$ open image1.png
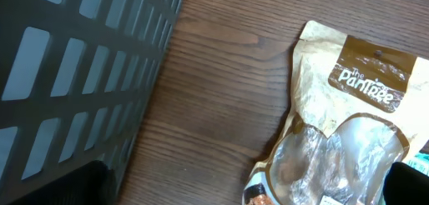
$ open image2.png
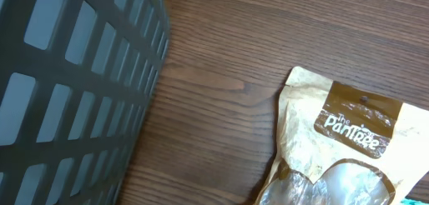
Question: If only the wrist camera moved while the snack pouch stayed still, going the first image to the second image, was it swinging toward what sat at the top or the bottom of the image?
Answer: the top

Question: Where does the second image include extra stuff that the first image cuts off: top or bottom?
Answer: top

